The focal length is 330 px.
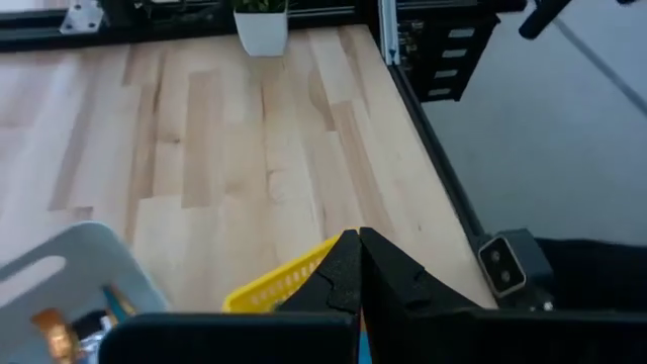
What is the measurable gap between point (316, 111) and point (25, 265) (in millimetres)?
313

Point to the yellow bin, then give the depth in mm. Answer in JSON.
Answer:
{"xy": [273, 288], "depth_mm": 239}

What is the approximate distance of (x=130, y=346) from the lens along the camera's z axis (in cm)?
3.8

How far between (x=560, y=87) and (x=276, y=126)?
1.918m

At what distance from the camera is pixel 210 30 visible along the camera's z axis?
1.618 ft

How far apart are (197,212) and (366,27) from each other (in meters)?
0.396

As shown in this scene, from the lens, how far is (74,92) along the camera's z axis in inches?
16.72

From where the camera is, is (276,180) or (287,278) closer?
(287,278)

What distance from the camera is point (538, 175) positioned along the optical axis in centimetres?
140.4

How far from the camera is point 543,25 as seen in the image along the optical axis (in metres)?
0.469

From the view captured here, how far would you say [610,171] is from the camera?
142.6cm

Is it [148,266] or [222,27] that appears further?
[222,27]

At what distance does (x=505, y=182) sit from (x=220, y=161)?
133.6 centimetres

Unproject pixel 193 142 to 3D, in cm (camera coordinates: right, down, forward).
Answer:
(-15.6, -5.0, 38.3)

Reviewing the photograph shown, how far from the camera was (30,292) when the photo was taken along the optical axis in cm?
23.9

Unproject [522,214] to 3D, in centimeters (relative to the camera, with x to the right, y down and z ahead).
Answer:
(77.7, 11.8, 129.2)

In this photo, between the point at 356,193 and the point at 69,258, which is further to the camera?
the point at 356,193

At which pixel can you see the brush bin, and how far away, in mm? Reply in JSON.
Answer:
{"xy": [70, 252], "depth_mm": 240}

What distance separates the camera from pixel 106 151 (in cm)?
37.2
